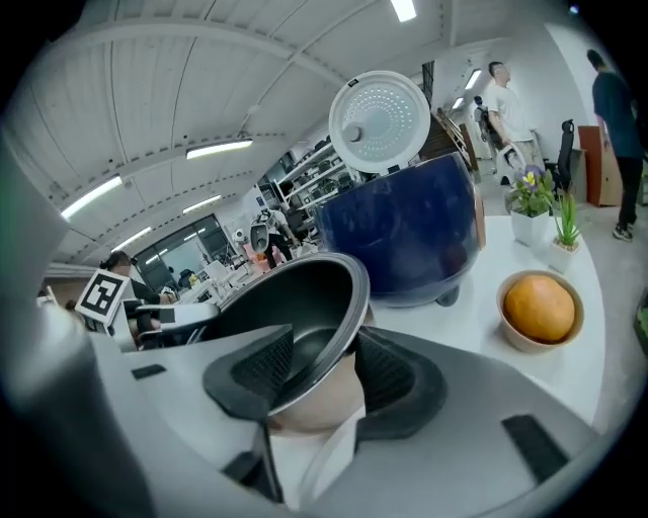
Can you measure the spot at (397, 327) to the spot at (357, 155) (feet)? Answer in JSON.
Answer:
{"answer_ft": 1.4}
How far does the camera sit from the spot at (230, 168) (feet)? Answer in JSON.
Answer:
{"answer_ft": 11.0}
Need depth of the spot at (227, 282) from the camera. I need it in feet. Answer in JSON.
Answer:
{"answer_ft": 10.6}
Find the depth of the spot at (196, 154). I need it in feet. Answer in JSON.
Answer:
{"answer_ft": 5.4}
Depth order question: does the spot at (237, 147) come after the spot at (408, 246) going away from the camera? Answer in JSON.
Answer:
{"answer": true}
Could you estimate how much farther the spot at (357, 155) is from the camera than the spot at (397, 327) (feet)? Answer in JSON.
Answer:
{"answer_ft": 0.5}
